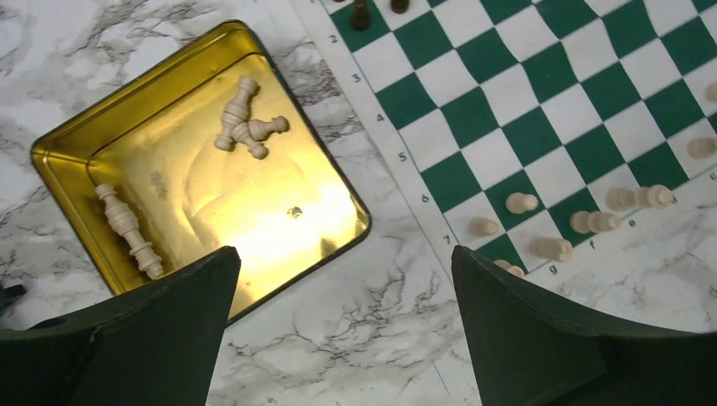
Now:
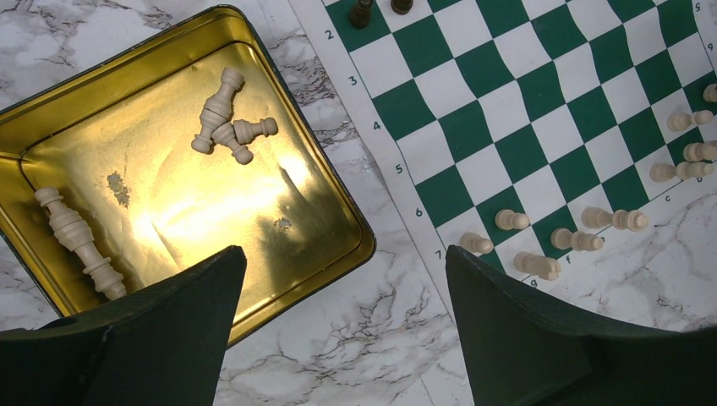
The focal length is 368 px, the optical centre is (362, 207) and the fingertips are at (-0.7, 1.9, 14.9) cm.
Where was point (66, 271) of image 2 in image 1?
[117, 253]
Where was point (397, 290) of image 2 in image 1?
[407, 275]
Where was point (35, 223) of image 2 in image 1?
[96, 214]
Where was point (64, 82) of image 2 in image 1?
[112, 94]
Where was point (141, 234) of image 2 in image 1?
[176, 222]
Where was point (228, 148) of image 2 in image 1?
[245, 145]
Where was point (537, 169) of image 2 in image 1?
[550, 151]
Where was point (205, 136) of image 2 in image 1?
[225, 135]
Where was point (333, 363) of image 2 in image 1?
[346, 344]
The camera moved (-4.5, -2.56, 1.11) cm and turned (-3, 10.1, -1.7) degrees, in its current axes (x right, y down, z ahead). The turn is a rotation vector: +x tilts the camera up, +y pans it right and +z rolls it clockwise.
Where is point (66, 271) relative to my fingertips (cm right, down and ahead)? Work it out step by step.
In image 1: (117, 253)
Lens distortion: small
With the camera's turn undone = (117, 253) rotated by (3, -10.1, 1.7) degrees = (10, 230)
Parallax in x = 10 − 66 = -56 px
Pixels from centre = 10 − 362 = -352 px
Depth = (focal length × move right − pixels from centre × move ahead) ÷ parallax = (368 × (-4.5) − (-352) × 1.11) ÷ (-56) = (-1656 − (-390.72)) ÷ (-56) = -1265.28 ÷ (-56) = 22.6 cm
Right of the camera ≈ -18.4 cm
Down from the camera ≈ 4.0 cm
From the fingertips = (right, down, depth) − fingertips = (-18.4, 4.0, 22.6) − (-0.7, 1.9, 14.9) = (-17.7, 2.1, 7.7) cm
Between the fingers? no
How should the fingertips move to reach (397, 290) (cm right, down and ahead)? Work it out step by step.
In image 1: (407, 275)
Lens distortion: small
With the camera's turn undone = (407, 275) rotated by (3, -10.1, 1.7) degrees = (340, 255)
Parallax in x = 340 − 397 = -57 px
Pixels from centre = 340 − 362 = -22 px
Depth = (focal length × move right − pixels from centre × move ahead) ÷ parallax = (368 × (-4.5) − (-22) × 1.11) ÷ (-57) = (-1656 − (-24.42)) ÷ (-57) = -1631.58 ÷ (-57) = 28.6 cm
Right of the camera = (x − centre x) × depth ÷ focal length = (397 − 362) × 28.6 ÷ 368 = 2.7 cm
Down from the camera = (y − centre y) × depth ÷ focal length = (290 − 207) × 28.6 ÷ 368 = 6.5 cm
From the fingertips = (right, down, depth) − fingertips = (2.7, 6.5, 28.6) − (-0.7, 1.9, 14.9) = (3.4, 4.6, 13.7) cm
Between the fingers? no
